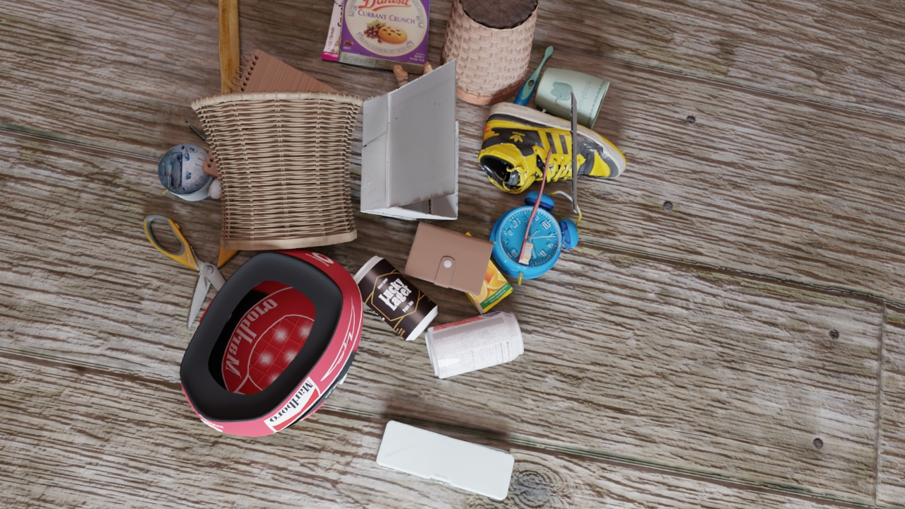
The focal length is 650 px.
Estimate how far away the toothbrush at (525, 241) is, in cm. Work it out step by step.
Edges: (549, 147), (525, 265)
Actual size across the line of sight: about 18.2 cm
Size in pixels = sqrt((549 - 525)^2 + (265 - 147)^2) = 120 px
Distance = focal length * actual size / size in pixels = 650 * 18.2 / 120 = 98.6 cm
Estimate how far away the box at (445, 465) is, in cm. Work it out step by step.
Edges: (381, 440), (511, 478)
Actual size across the line of sight: about 20.0 cm
Size in pixels = sqrt((511 - 381)^2 + (478 - 440)^2) = 135 px
Distance = focal length * actual size / size in pixels = 650 * 20.0 / 135 = 96.3 cm
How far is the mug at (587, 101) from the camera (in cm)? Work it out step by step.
Edges: (539, 82), (601, 104)
Actual size across the line of sight: about 10.9 cm
Size in pixels = sqrt((601 - 539)^2 + (104 - 82)^2) = 66 px
Distance = focal length * actual size / size in pixels = 650 * 10.9 / 66 = 107.3 cm
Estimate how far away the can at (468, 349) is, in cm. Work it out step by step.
Edges: (428, 354), (521, 331)
Actual size across the line of sight: about 14.4 cm
Size in pixels = sqrt((521 - 428)^2 + (354 - 331)^2) = 96 px
Distance = focal length * actual size / size in pixels = 650 * 14.4 / 96 = 97.5 cm
